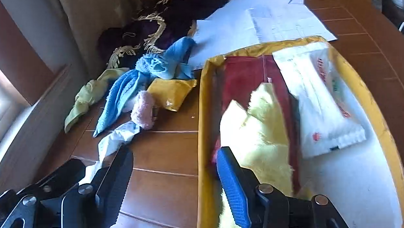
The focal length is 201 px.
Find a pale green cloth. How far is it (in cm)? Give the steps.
Position in the image: (83, 102)
Endpoints: (82, 86), (98, 101)
Apparent span = sqrt((98 - 82)**2 + (101 - 86)**2) = 22 px
Actual span ~ 4.7 cm
Depth = focal length * actual span / apparent span = 201 * 4.7 / 22 = 42.9 cm
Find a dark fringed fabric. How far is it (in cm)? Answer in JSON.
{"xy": [168, 20], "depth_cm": 47.9}
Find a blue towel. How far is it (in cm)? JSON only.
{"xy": [122, 98], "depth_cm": 34.5}
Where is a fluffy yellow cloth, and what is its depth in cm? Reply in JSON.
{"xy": [259, 141], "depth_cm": 12.8}
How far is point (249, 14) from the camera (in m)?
0.429
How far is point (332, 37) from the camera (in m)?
0.260
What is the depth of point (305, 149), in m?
0.150
